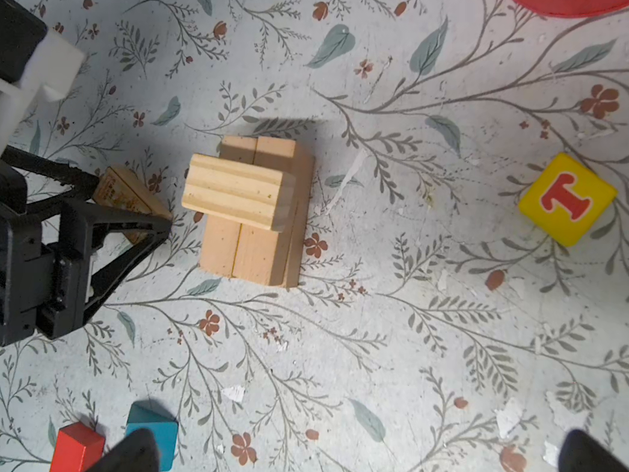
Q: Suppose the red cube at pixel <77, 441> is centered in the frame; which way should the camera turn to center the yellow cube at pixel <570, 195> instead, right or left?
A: Right
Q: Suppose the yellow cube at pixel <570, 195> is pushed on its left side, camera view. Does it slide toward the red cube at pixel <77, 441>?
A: No
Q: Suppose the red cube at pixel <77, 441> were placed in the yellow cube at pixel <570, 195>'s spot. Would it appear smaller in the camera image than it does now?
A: No
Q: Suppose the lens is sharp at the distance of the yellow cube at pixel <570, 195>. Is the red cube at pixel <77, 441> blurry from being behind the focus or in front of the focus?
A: Behind the focus
